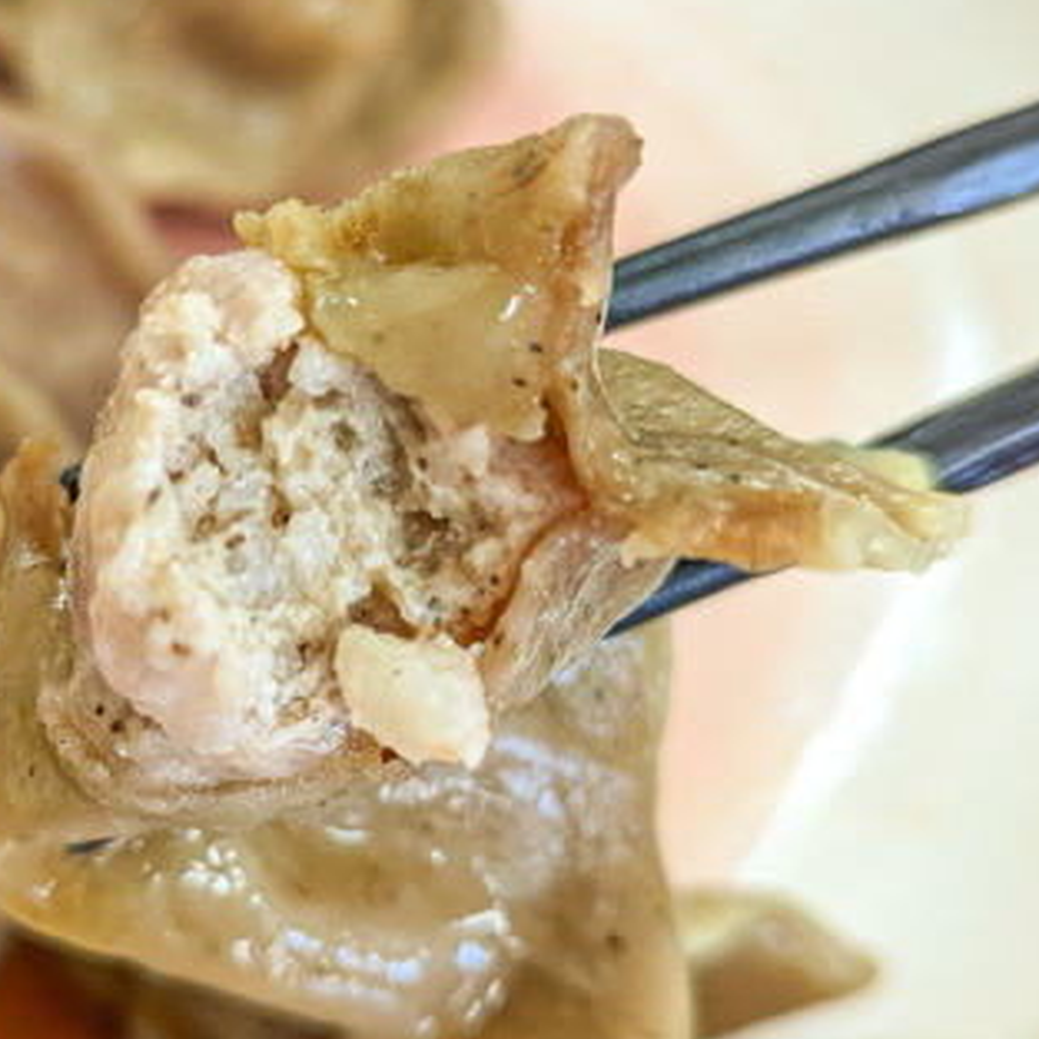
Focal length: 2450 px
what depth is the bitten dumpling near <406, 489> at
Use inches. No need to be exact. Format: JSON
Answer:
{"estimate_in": 5}
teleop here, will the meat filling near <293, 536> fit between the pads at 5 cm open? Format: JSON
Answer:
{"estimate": true}
